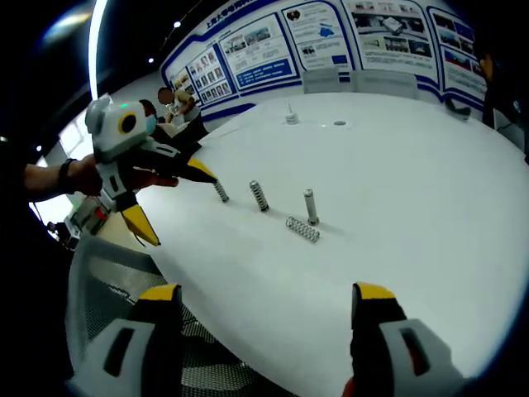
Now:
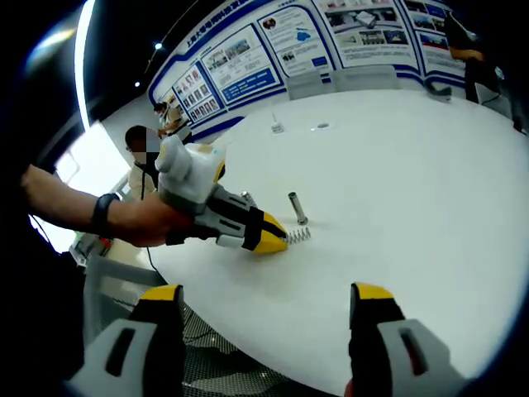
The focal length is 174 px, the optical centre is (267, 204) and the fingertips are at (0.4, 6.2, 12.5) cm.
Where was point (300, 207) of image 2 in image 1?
[314, 206]
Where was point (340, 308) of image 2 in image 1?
[342, 309]
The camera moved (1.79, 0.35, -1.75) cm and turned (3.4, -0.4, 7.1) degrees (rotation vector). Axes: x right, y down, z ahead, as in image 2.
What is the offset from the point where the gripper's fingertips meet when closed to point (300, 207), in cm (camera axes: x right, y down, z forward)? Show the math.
In image 1: (314, 206)
Lens distortion: small
Corrected for the turn = (314, 206) rotated by (-3.4, 0.4, -7.1) degrees = (316, 210)
Shift in x = 316 − 300 = 16 px
Pixels from centre = 316 − 267 = 49 px
Depth = (focal length × move right − pixels from centre × move ahead) / shift = (174 × 1.79 − 49 × (-1.75)) / 16 = (311.46 − (-85.75)) / 16 = 397.21 / 16 = 24.8 cm
Right of the camera = (x − centre x) × depth / focal length = (300 − 267) × 24.8 / 174 = 4.7 cm
Down from the camera = (y − centre y) × depth / focal length = (207 − 204) × 24.8 / 174 = 0.4 cm
Offset = (right, down, depth) − fingertips = (4.7, 0.4, 24.8) − (0.4, 6.2, 12.5) = (4.3, -5.8, 12.3) cm
Between the fingers? no
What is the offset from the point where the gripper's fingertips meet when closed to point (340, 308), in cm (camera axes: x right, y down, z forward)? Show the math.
In image 1: (342, 309)
Lens distortion: too large to triangulate
Depth by eye ≈ 15.4 cm
Right of the camera ≈ 8.1 cm
Down from the camera ≈ 11.4 cm
Offset = (right, down, depth) − fingertips = (8.1, 11.4, 15.4) − (0.4, 6.2, 12.5) = (7.7, 5.2, 2.9) cm
Between the fingers? no
